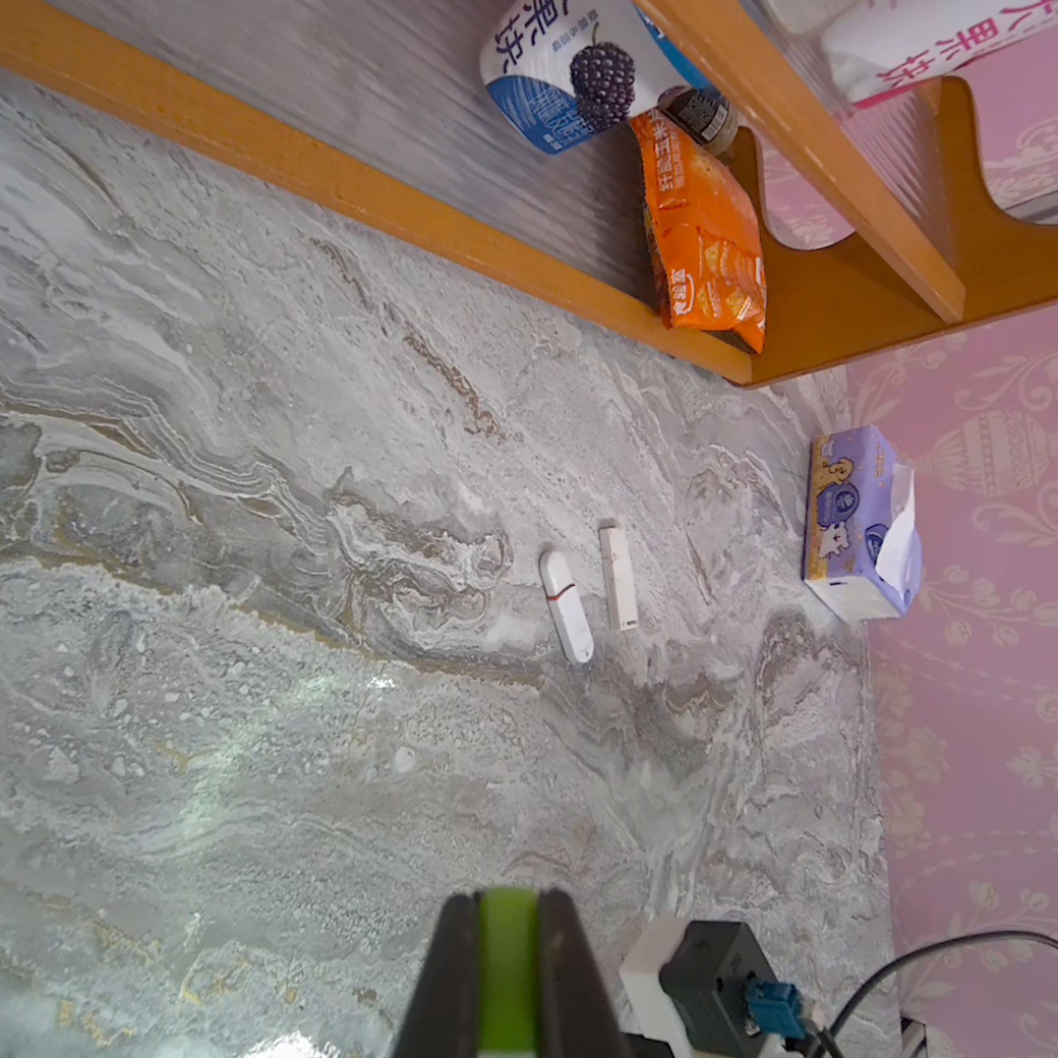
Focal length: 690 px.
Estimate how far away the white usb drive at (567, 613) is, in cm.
35.1
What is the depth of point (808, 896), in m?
0.535
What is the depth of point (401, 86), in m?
0.322
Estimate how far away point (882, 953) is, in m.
0.630
